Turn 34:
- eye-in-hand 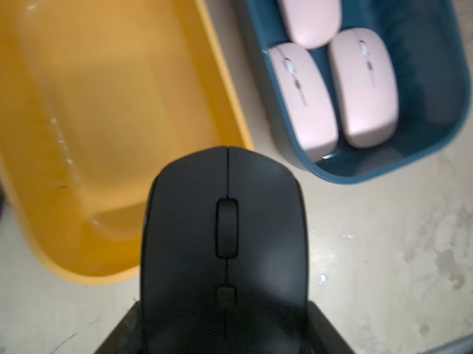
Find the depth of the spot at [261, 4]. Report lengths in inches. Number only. 9.0
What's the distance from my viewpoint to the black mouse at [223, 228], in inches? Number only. 2.9
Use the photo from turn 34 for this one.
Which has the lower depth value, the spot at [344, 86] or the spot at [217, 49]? spot at [217, 49]
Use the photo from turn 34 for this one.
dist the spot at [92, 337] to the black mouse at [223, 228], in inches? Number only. 8.9
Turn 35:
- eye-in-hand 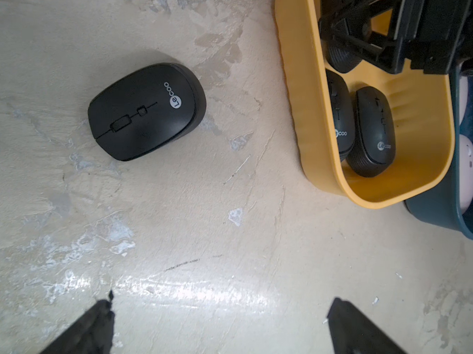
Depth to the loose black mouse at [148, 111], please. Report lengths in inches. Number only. 7.2
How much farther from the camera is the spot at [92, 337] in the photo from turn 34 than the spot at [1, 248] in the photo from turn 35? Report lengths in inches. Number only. 1.7
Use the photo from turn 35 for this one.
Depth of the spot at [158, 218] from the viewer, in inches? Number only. 8.3
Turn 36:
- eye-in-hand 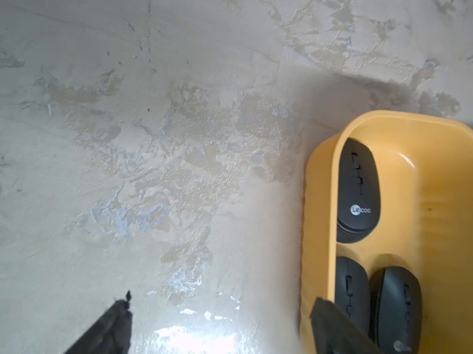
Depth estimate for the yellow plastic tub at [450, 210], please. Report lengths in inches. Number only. 9.9
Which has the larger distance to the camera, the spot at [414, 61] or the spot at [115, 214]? spot at [414, 61]
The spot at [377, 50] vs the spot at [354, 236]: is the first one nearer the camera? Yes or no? no
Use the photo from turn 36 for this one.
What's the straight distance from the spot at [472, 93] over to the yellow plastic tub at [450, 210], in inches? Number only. 6.5
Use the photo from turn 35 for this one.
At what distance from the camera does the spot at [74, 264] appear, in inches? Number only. 7.4
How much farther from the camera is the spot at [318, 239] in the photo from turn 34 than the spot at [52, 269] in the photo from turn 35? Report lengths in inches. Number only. 2.6
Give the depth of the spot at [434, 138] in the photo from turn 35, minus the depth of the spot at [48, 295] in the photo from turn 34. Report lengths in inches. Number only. 2.5
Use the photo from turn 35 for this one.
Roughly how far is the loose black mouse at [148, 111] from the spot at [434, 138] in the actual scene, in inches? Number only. 11.8
